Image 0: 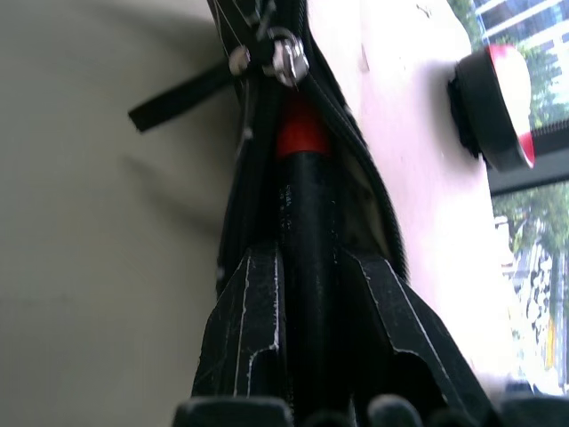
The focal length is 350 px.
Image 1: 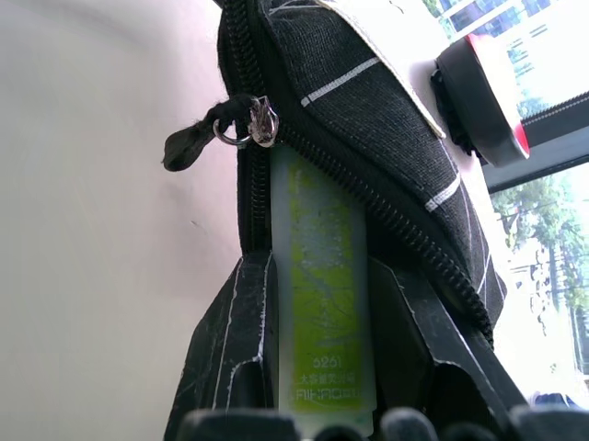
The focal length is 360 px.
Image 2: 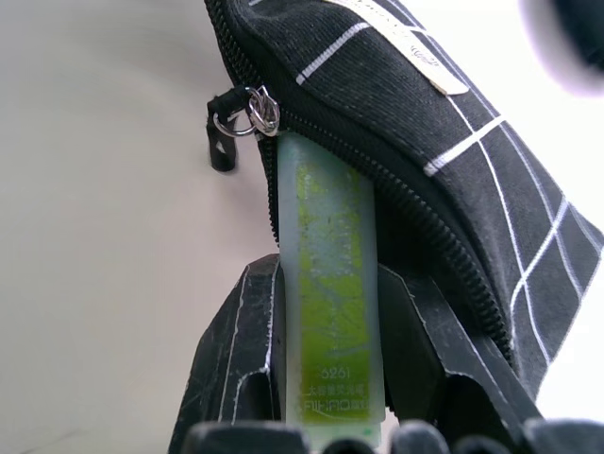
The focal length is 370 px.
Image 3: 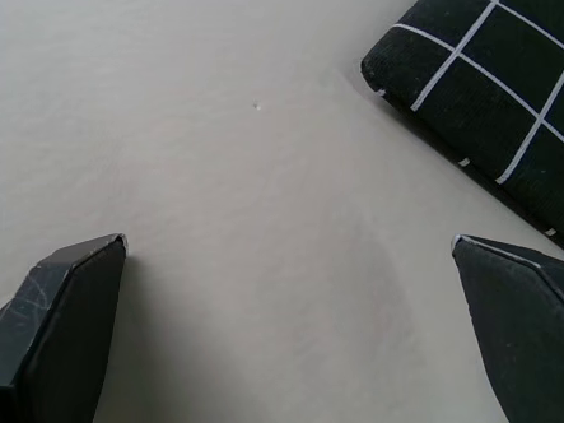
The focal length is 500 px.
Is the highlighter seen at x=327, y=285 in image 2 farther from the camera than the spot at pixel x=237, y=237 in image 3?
no

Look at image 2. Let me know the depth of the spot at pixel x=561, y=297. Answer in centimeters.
10.7 cm

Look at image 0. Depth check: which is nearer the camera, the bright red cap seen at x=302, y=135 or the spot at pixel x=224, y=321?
the spot at pixel x=224, y=321

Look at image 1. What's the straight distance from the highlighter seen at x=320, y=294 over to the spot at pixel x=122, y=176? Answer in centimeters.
9.4 cm

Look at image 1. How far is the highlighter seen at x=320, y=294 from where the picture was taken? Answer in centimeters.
8.5 cm

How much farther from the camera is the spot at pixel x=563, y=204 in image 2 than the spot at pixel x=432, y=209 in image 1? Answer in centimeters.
4.0 cm

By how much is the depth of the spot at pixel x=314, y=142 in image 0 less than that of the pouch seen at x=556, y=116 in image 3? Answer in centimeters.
6.8 cm

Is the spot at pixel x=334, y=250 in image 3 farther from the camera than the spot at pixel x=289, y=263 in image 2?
yes

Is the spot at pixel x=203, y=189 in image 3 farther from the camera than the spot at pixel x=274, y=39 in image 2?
yes

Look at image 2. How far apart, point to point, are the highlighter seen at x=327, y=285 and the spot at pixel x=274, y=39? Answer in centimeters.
5.8 cm

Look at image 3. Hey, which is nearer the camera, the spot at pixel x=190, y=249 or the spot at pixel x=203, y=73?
the spot at pixel x=190, y=249

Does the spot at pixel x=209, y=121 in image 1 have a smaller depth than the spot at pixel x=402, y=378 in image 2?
no

